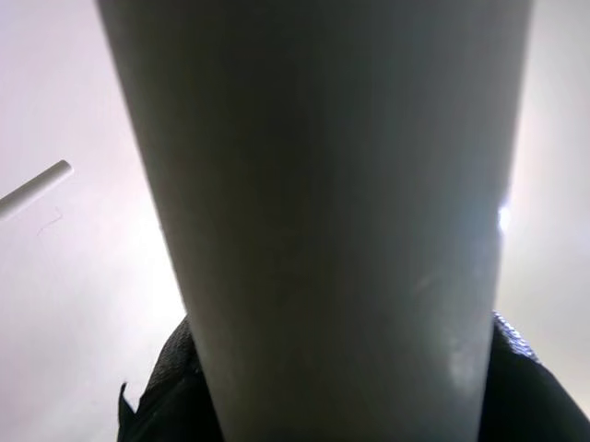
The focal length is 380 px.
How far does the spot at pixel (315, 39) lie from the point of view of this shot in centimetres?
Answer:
4.7 centimeters
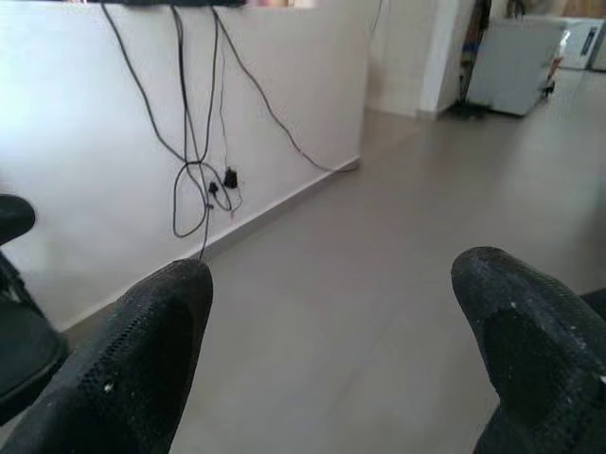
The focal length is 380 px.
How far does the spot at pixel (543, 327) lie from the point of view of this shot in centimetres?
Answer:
6.8 centimeters
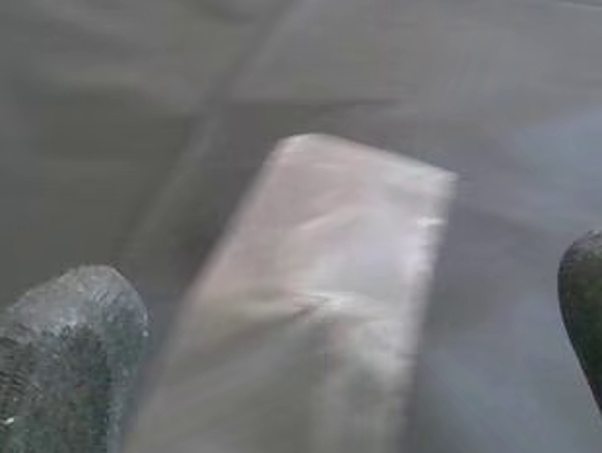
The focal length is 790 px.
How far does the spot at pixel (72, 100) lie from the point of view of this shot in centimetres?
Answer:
30.0 centimeters
